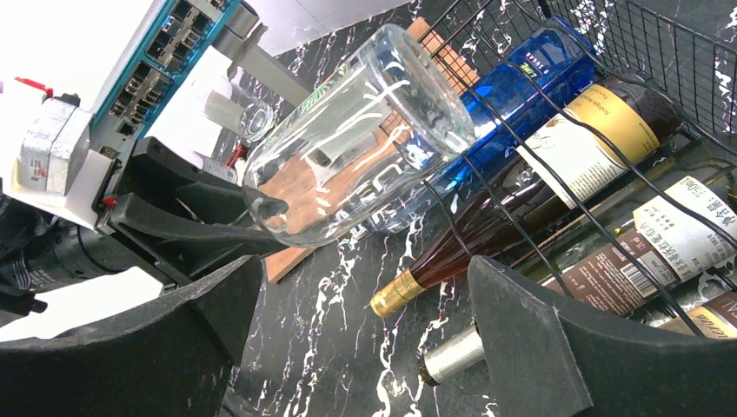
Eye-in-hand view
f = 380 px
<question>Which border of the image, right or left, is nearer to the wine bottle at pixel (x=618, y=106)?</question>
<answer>Right.</answer>
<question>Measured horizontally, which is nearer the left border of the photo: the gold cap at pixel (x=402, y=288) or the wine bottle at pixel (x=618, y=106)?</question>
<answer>The gold cap.</answer>
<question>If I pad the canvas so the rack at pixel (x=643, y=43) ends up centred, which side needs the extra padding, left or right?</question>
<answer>Right.</answer>
